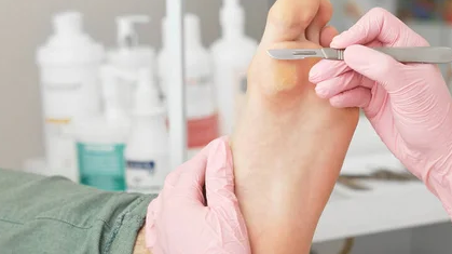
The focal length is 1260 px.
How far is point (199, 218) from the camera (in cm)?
98.9
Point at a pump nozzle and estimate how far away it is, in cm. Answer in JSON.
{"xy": [234, 10], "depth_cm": 132.8}
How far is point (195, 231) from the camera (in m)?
0.981
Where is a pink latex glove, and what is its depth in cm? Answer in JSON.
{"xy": [413, 117], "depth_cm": 102.6}
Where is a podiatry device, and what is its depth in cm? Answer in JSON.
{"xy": [391, 51], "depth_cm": 100.7}
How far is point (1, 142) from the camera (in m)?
1.469
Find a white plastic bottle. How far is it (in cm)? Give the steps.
Pixel: (67, 89)
Edges: (60, 173), (73, 11)
Span in the image = √((73 − 60)² + (173 − 11)²) = 163 px
True span ≈ 17.0 cm
Distance from the camera = focal length × true span ÷ span in the image = 1260 × 17.0 ÷ 163 = 131.4 cm
